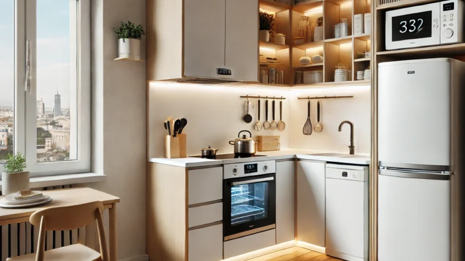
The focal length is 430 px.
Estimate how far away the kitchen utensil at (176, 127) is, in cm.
357.2
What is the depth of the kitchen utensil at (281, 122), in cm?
462.9
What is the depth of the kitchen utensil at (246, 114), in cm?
432.0
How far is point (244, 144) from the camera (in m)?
3.84
